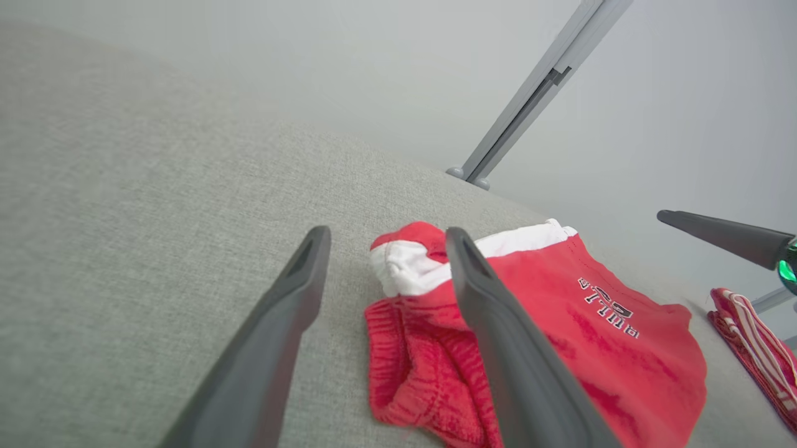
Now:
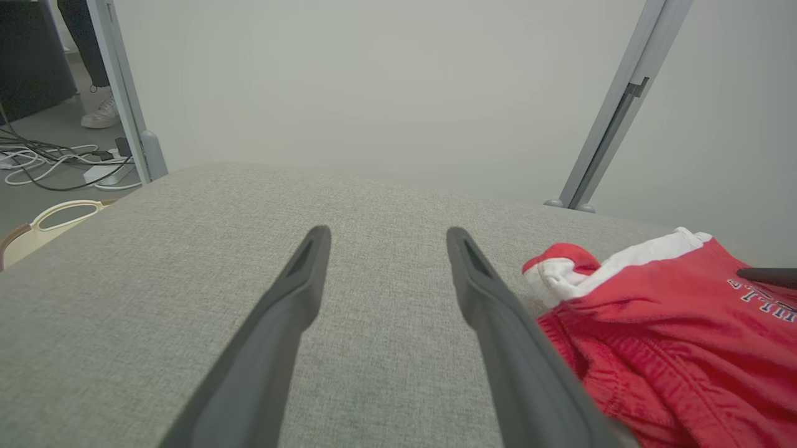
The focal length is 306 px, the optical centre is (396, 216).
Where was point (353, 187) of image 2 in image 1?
[217, 100]
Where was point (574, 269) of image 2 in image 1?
[427, 255]
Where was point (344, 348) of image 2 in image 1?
[103, 319]
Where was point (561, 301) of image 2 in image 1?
[398, 294]
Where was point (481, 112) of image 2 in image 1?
[407, 55]
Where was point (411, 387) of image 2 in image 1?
[187, 380]
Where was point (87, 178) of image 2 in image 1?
out of view
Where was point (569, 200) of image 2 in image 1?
[470, 172]
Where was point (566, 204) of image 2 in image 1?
[466, 175]
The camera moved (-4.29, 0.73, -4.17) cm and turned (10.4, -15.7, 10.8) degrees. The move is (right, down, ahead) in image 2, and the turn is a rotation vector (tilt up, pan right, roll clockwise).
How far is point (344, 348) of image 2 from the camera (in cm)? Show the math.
Same point in image 1: (103, 319)
Lens distortion: too large to triangulate
Estimated depth ≈ 17.8 cm
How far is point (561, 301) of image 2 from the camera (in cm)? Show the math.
Same point in image 1: (398, 294)
Lens distortion: small
Without the rotation = (398, 294) rotated by (-10.4, 15.7, -10.8) degrees = (509, 352)
Disparity in x = 509 - 561 = -52 px
Pixels from centre = 509 - 396 = 113 px
Depth = (focal length * move right - pixels from centre * move ahead) / disparity = (306 * (-4.29) - 113 * (-4.17)) / (-52) = (-1312.74 - (-471.21)) / (-52) = -841.53 / (-52) = 16.2 cm
